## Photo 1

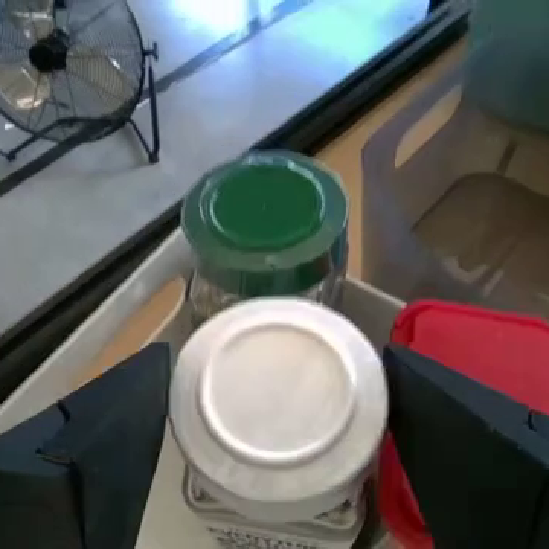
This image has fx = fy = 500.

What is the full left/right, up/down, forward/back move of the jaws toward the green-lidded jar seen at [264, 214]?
1mm left; 27mm up; 31mm forward
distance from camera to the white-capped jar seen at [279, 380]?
about 96mm
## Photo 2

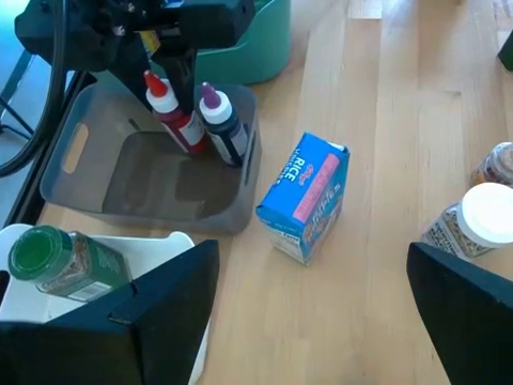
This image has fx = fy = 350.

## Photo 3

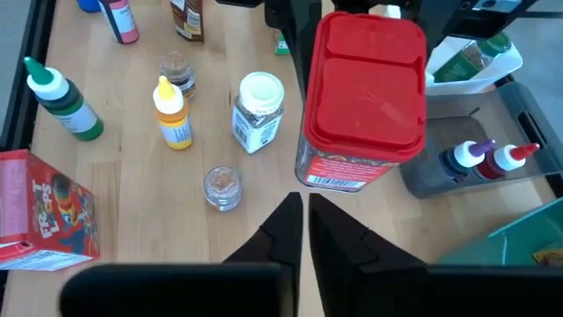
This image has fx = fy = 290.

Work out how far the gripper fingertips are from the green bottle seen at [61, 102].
about 286mm
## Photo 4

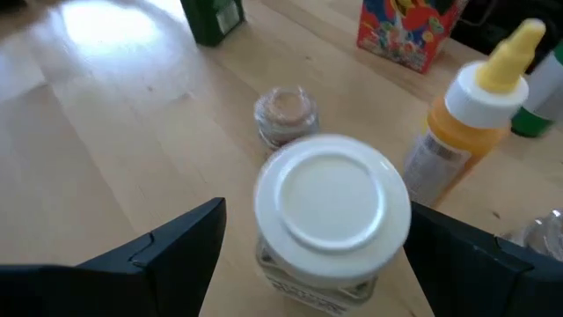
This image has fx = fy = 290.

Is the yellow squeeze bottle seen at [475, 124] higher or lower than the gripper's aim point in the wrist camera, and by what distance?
29mm up
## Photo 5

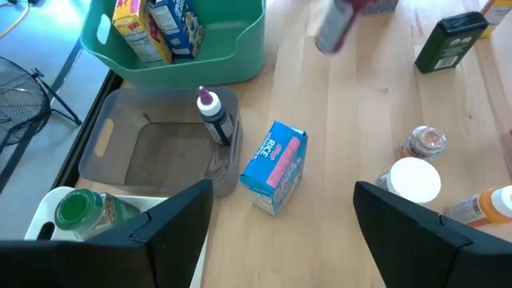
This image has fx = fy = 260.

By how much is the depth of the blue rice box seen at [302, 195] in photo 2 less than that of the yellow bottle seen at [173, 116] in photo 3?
48mm
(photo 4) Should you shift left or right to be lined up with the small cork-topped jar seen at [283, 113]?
left
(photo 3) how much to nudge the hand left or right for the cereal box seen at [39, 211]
187mm left
